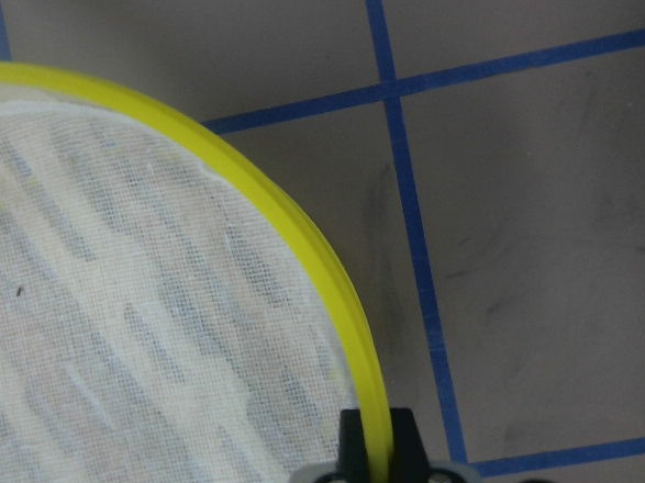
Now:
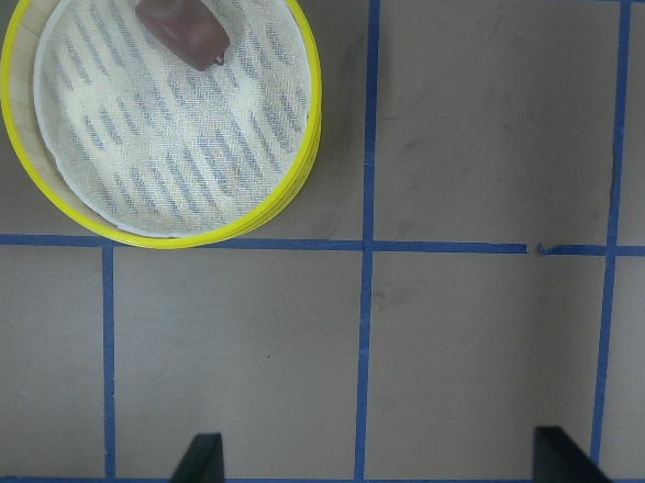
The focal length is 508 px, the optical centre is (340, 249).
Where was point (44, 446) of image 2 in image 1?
out of view
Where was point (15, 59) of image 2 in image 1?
out of view
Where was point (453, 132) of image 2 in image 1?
[558, 275]
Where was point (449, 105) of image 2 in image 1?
[543, 237]
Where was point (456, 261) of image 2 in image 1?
[609, 474]
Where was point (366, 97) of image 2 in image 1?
[411, 252]
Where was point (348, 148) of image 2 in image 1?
[401, 332]
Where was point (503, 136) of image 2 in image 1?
[642, 265]
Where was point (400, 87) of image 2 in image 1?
[460, 226]
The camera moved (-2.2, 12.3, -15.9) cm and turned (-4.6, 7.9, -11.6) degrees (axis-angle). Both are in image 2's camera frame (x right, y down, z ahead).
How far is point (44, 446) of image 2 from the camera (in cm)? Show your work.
In image 1: out of view, so can't triangulate
Depth ≈ 49.2 cm
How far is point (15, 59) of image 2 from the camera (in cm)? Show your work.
In image 1: out of view, so can't triangulate
Depth ≈ 34.2 cm
